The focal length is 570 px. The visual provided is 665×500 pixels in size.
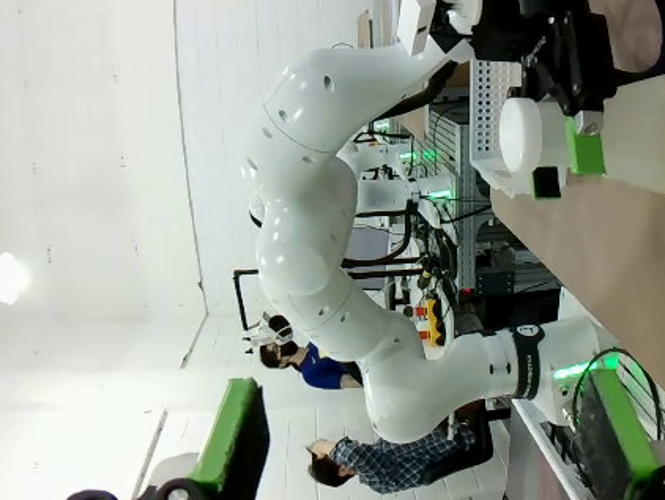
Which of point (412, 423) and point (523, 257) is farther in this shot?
point (523, 257)

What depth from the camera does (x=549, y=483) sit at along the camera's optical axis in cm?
95.9

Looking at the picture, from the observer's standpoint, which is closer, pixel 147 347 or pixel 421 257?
pixel 421 257

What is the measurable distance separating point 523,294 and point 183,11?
11.911ft

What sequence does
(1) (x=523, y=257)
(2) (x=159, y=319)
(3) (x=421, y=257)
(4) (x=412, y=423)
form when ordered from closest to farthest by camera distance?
(4) (x=412, y=423) < (1) (x=523, y=257) < (3) (x=421, y=257) < (2) (x=159, y=319)

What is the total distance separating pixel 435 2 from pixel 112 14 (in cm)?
473.0

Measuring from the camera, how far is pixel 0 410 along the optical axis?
12.346 feet

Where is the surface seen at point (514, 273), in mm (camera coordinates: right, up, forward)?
(673, -90, 2042)

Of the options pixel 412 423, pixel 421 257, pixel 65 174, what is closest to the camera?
pixel 412 423

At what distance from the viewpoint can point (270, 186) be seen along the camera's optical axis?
2.013 feet

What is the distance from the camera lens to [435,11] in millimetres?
380

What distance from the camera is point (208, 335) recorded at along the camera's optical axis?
482.8cm

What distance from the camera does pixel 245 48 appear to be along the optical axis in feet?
14.792

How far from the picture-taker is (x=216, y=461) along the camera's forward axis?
0.393ft

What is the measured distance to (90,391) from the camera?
4.048 metres

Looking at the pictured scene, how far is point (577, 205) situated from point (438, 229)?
1473 millimetres

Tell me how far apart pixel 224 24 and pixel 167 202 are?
5.251 feet

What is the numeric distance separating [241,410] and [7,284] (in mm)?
4689

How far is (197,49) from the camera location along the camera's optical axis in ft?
14.688

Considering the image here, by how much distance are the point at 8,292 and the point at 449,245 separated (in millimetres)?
3671

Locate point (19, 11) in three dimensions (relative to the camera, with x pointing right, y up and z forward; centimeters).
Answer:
(-280.5, 202.8, 419.7)

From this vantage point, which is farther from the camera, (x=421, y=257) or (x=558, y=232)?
(x=421, y=257)

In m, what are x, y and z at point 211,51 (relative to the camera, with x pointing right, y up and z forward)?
(-1.032, 1.635, 4.497)
